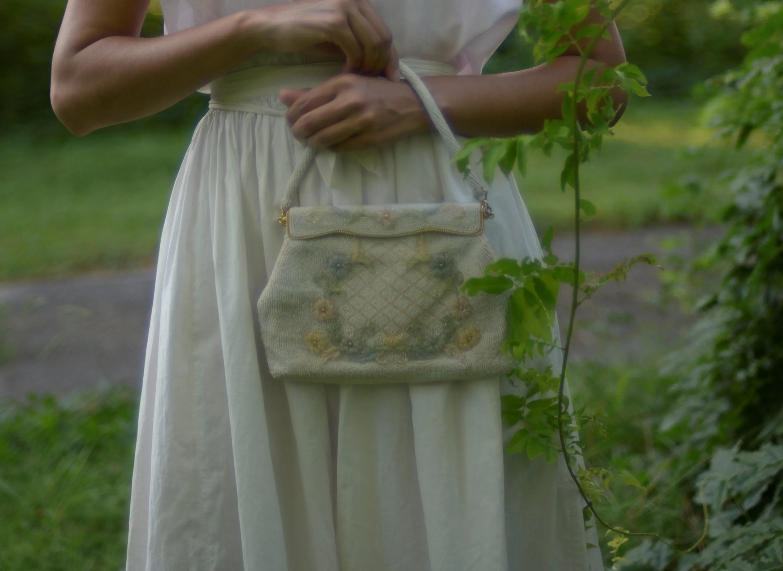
Query: Tell me how wide the beaded handbag is.
Result: about 225 millimetres
Query: Along whichever side is longest, how long is the beaded purse flap?
Result: about 184 millimetres
